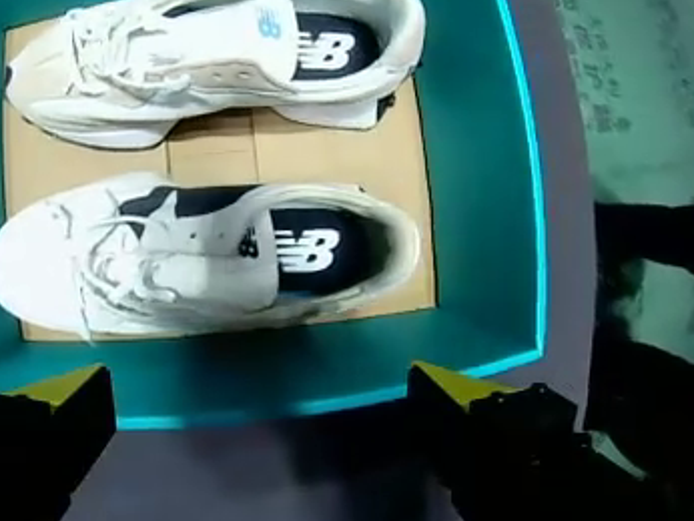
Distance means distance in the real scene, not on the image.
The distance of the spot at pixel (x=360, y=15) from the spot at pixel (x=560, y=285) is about thirty-four centimetres.
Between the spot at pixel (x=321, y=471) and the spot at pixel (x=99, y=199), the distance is thirty centimetres.
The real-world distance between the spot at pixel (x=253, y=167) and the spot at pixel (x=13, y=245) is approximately nineteen centimetres.
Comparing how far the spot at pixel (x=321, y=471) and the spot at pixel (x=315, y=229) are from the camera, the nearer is the spot at pixel (x=315, y=229).
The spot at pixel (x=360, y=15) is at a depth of twenty-six centimetres.
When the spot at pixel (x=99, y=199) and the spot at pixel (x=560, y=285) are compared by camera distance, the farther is the spot at pixel (x=560, y=285).
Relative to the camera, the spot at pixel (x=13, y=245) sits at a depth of twenty-one centimetres.
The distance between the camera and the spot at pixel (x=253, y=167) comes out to thirty-one centimetres.
